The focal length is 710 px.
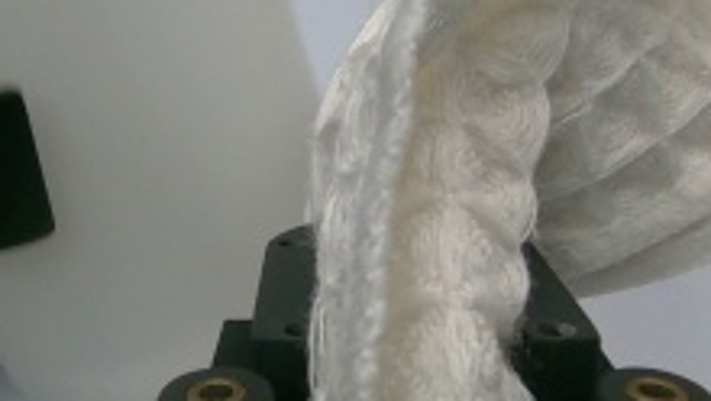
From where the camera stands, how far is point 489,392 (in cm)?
7.2

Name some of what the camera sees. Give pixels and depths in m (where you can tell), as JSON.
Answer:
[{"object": "cloth", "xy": [431, 392], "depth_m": 0.071}, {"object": "cylinder", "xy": [27, 53]}]

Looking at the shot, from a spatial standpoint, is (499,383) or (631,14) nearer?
(499,383)

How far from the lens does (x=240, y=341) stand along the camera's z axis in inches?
3.34

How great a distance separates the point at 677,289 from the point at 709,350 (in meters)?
0.023

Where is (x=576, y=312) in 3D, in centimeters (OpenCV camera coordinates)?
(2.6, 1.3, 8.4)

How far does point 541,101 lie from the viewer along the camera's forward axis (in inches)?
3.63

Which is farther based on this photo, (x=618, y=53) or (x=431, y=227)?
(x=618, y=53)

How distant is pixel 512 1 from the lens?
0.090 m

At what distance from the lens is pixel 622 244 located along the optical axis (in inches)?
4.90

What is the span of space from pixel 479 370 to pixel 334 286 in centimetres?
1.8

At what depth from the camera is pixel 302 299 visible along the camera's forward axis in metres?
0.086

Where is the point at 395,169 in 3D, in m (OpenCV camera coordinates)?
(0.004, -0.003, 0.075)

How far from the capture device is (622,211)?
123mm

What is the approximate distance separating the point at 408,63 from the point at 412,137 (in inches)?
0.43

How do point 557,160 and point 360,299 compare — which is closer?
point 360,299

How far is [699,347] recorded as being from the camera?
19.5 cm
